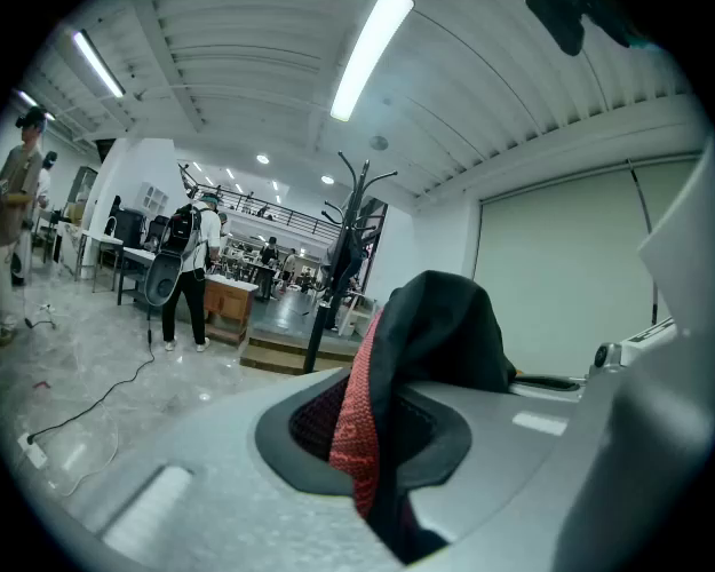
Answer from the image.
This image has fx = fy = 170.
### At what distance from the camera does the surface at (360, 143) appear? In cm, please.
Approximately 183.1 centimeters.

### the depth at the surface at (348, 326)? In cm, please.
Approximately 281.2 centimeters.

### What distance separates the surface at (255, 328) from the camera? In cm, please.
Approximately 213.0 centimeters.

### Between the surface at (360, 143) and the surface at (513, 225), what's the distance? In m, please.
Approximately 2.051 meters.

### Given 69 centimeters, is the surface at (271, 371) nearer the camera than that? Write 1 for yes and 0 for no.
0

